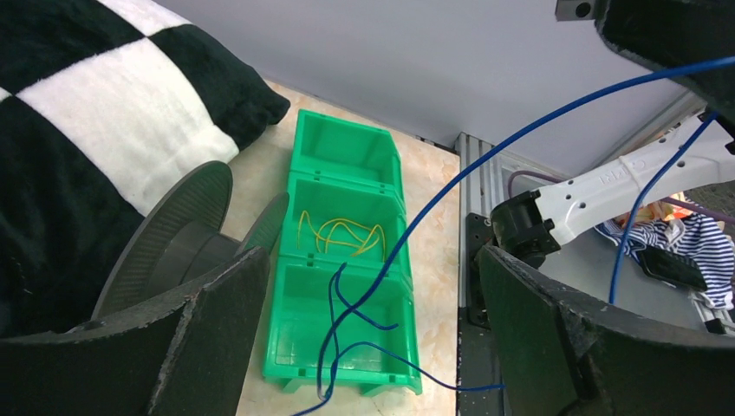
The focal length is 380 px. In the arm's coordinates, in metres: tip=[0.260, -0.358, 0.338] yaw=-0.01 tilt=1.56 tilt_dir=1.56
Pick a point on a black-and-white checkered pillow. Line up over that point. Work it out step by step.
Black-and-white checkered pillow: pixel (133, 101)
Spot straight below the gripper: (284, 414)
Gap right in the picture ≈ -0.193 m
Gap up in the picture ≈ 0.217 m
Picture right, in the arm's axes = (cos(yaw), sin(yaw)) = (cos(-0.01), sin(-0.01)) = (1.000, -0.010)
Picture up, in the arm's axes = (-sin(yaw), cos(yaw)) = (0.010, 1.000)
Move = gap right · picture right + gap up · picture up = -0.193 · (1.000, -0.010) + 0.217 · (0.010, 1.000) = (-0.191, 0.219) m
Target = tip + move = (0.260, -0.358) + (-0.191, 0.219) = (0.069, -0.139) m
Distance to move = √((-0.191)² + 0.219²) = 0.291 m
Lined up already (within 0.02 m)? 0.291 ≥ 0.02, so no
